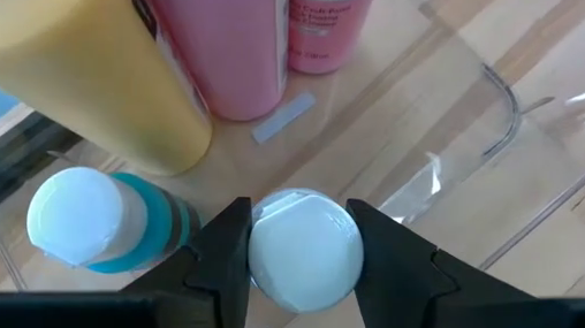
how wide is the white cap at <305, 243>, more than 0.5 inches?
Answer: yep
